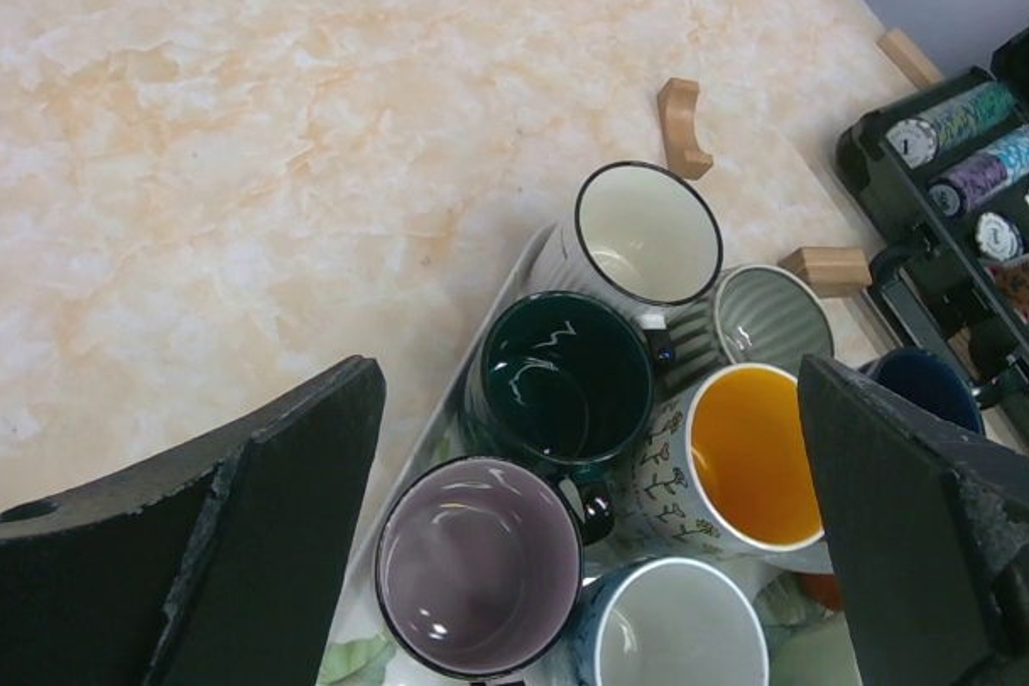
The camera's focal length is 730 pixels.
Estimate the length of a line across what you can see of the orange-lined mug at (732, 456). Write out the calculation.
Actual span ≈ 9.0 cm
Edges: (719, 558), (744, 364)
Span in the image = √((744 - 719)² + (558 - 364)²) = 196 px
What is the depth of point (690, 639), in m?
0.33
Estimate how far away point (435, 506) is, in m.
0.38
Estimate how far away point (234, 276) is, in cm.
40.5
